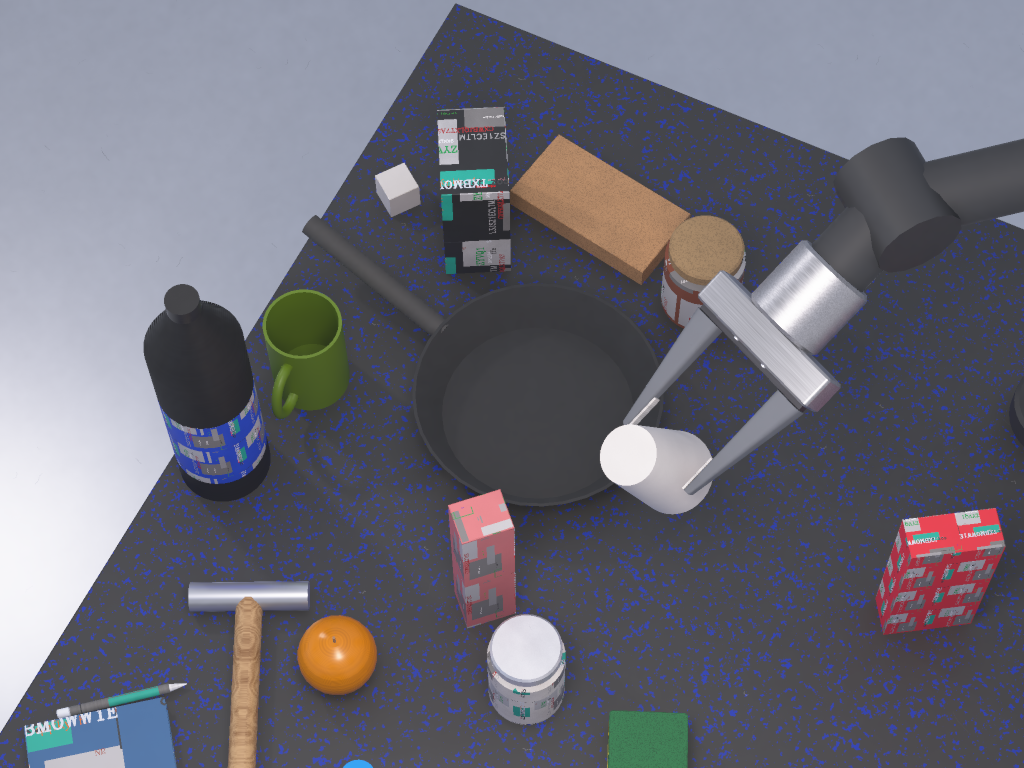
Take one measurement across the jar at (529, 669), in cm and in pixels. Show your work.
Actual span ≈ 6.7 cm
Opposite edges: (488, 669), (564, 669)
Span in pixels = 564 - 488 = 76 px
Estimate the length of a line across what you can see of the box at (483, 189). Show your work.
Actual span ≈ 6.3 cm
Opposite edges: (441, 192), (508, 188)
Span in pixels = √((508 - 441)² + (192 - 188)²) = 67 px
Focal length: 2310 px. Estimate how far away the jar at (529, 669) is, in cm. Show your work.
Depth = focal length × actual span / span in pixels = 2310 × 6.7 / 76 = 203.6 cm
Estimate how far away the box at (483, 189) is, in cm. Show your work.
Depth = focal length × actual span / span in pixels = 2310 × 6.3 / 67 = 217.2 cm
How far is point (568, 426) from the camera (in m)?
2.23
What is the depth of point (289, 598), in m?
2.13
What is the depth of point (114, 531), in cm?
292.2
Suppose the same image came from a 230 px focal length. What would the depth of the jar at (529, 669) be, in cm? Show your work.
Depth = focal length × actual span / span in pixels = 230 × 6.7 / 76 = 20.3 cm
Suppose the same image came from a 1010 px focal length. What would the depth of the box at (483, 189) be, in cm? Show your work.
Depth = focal length × actual span / span in pixels = 1010 × 6.3 / 67 = 95.0 cm
